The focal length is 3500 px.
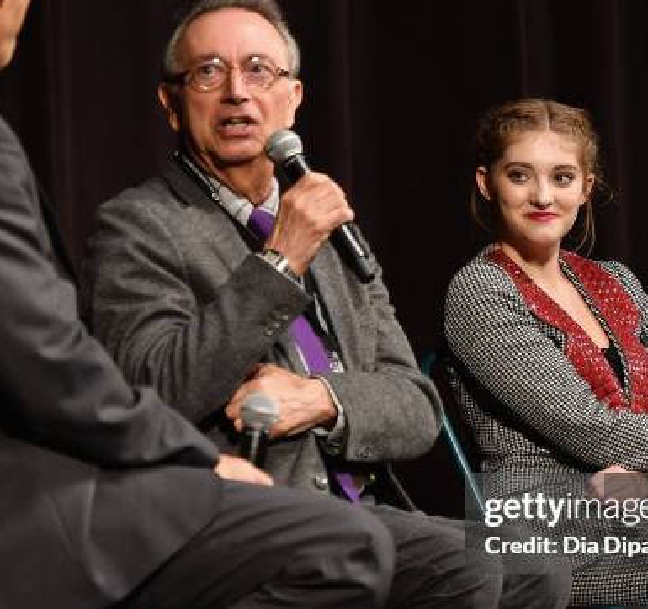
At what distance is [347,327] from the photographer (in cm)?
482

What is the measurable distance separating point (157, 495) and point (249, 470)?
427 millimetres

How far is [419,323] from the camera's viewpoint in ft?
22.1

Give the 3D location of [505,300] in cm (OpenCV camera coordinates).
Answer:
(28, -1, 547)

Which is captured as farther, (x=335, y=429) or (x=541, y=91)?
(x=541, y=91)

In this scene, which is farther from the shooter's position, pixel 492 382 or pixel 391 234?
pixel 391 234

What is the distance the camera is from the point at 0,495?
11.1 feet

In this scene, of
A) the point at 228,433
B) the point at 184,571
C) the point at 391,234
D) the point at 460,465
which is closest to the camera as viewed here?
the point at 184,571

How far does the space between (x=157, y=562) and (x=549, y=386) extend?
1874 mm

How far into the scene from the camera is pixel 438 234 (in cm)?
679

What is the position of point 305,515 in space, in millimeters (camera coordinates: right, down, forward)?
(-19, 220, 3650)

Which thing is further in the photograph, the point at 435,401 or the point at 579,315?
the point at 579,315

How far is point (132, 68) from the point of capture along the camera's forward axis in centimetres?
633

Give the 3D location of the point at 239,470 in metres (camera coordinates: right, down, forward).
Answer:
(-0.09, 0.18, 3.88)

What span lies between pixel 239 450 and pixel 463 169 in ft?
8.94

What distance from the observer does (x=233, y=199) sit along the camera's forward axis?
4.84 meters

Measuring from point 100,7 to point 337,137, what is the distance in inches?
20.3

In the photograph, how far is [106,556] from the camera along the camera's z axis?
11.1 feet

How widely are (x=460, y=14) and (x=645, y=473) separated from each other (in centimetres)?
193

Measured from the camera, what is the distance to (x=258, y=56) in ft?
16.1

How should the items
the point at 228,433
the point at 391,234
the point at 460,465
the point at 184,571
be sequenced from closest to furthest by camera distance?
the point at 184,571
the point at 228,433
the point at 460,465
the point at 391,234

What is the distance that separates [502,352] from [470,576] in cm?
116

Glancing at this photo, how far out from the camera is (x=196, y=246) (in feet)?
15.0
